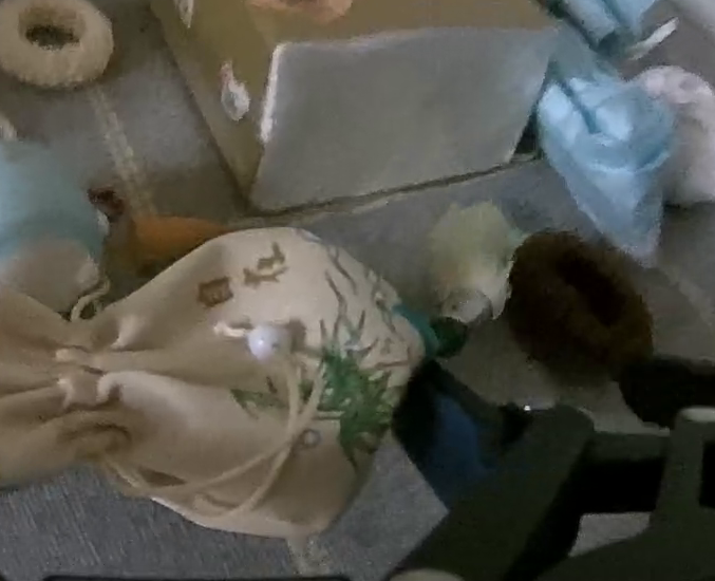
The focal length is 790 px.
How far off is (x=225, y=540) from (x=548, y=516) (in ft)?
0.328

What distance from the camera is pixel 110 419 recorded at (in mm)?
118

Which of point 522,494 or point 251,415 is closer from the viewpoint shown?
point 522,494

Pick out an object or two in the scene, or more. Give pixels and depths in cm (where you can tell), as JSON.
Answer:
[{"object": "tissue pack", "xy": [343, 38], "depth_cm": 18.7}, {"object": "brown scrunchie", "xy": [576, 302], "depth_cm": 20.9}, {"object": "cream drawstring pouch", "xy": [206, 366], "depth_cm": 12.4}, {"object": "cream ring", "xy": [48, 38]}]

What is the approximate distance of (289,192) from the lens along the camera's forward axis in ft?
0.719

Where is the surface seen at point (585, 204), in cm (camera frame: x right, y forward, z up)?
(7.1, 23.5, 2.4)

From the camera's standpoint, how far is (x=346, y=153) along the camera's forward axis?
21.6 cm

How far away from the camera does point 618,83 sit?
0.227m

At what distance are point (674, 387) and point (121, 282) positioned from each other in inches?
5.37

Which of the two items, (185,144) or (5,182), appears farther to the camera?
(185,144)

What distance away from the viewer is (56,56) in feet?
0.755

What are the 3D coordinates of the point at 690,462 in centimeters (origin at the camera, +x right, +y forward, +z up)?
(4.1, 8.9, -2.2)

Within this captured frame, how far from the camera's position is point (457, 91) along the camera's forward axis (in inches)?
8.53

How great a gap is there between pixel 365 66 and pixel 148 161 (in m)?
0.076

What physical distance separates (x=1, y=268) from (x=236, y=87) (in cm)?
8.4

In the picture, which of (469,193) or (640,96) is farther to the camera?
(469,193)

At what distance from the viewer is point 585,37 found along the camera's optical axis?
27.2 cm

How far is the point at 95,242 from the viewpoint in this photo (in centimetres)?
17.2
